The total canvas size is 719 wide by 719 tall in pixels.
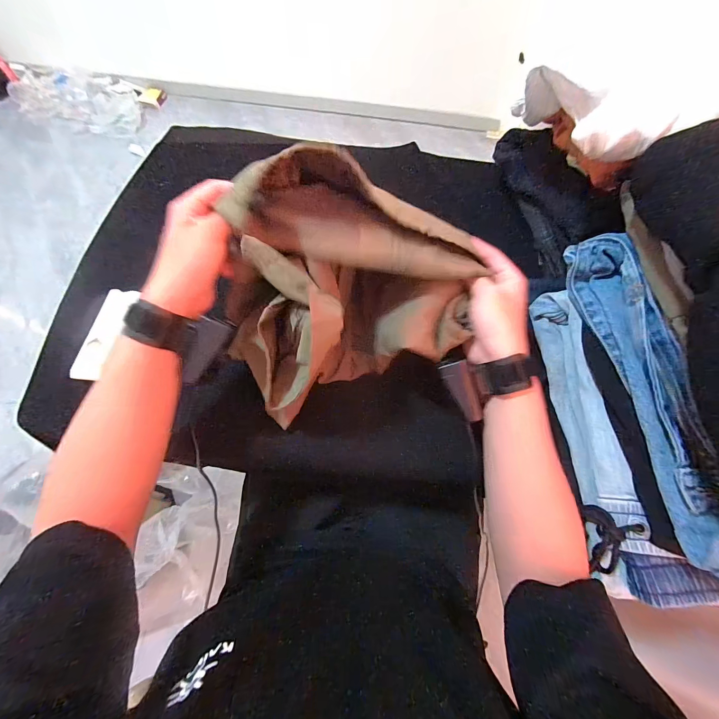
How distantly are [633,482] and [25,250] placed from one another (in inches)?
86.90

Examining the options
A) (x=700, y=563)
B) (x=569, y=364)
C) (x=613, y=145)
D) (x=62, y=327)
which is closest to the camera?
(x=700, y=563)

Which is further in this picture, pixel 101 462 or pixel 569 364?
pixel 569 364

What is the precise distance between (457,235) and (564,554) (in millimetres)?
337

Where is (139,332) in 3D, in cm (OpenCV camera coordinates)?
(-19.8, -2.4, 28.1)

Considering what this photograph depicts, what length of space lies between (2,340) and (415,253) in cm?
183.6

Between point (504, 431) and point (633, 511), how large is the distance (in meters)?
0.14

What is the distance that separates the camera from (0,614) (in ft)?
0.69

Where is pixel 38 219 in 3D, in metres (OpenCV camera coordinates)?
(-1.485, -0.646, 1.449)

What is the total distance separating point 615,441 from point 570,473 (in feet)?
0.20

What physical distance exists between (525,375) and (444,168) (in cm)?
50.1

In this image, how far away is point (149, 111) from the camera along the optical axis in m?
1.77

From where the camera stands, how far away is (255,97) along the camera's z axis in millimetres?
1964

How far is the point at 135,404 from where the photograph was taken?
28.6 cm

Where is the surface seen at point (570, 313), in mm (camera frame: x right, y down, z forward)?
(255, -55, 377)

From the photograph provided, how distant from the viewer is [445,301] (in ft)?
1.11

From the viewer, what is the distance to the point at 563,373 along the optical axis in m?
0.38

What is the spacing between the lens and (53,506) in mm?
271

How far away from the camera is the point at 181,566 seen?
802 mm

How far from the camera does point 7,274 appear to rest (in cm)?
137.6

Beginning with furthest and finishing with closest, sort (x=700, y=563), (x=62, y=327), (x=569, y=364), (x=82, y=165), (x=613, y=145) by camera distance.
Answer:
1. (x=82, y=165)
2. (x=62, y=327)
3. (x=569, y=364)
4. (x=613, y=145)
5. (x=700, y=563)

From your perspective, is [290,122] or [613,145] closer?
[613,145]

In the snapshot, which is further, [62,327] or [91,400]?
[62,327]
